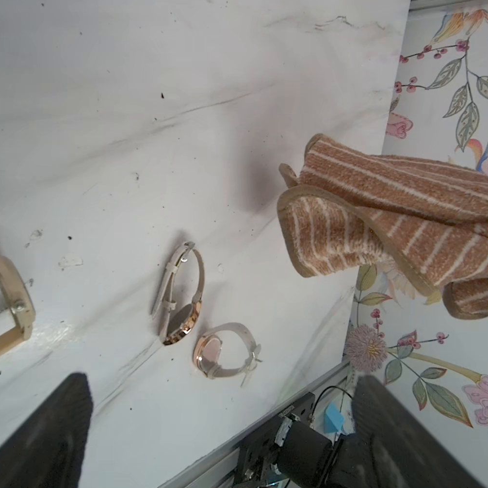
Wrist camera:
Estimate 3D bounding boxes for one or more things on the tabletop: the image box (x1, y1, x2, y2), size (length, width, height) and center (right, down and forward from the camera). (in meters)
1. wristwatch: [151, 242, 205, 345], [0.069, 0.025, 0.025], [-0.047, 0.031, 0.240] m

